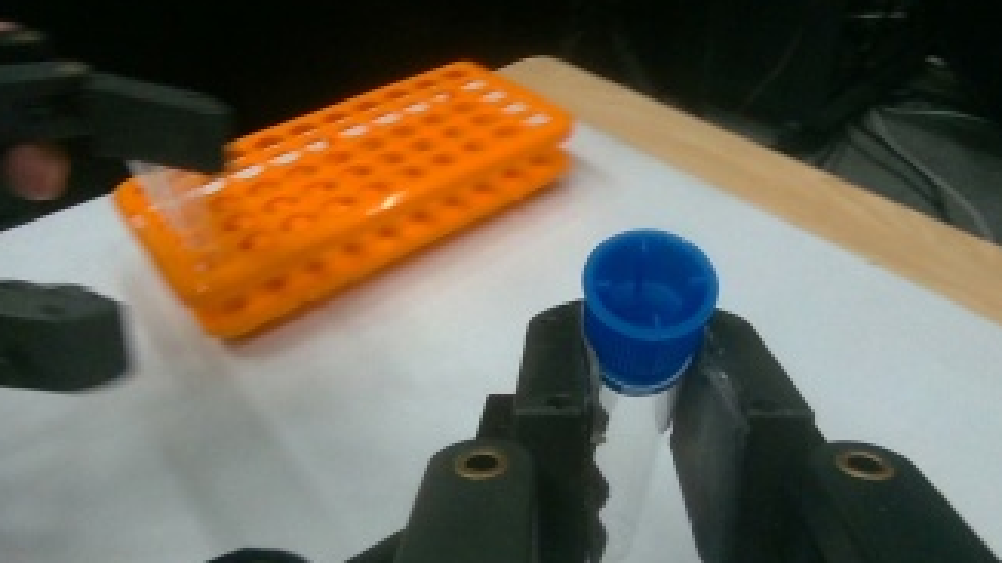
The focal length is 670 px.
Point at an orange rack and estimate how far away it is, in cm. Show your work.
Location: (367, 179)
Opposite edges: (160, 267), (566, 115)
Apparent size = sqrt((566 - 160)^2 + (267 - 115)^2) = 434 px
Physical size: about 23.9 cm
Depth = focal length * physical size / apparent size = 670 * 23.9 / 434 = 36.9 cm
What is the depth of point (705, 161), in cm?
49.6
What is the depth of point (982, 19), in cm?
155.5
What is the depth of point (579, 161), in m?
0.461
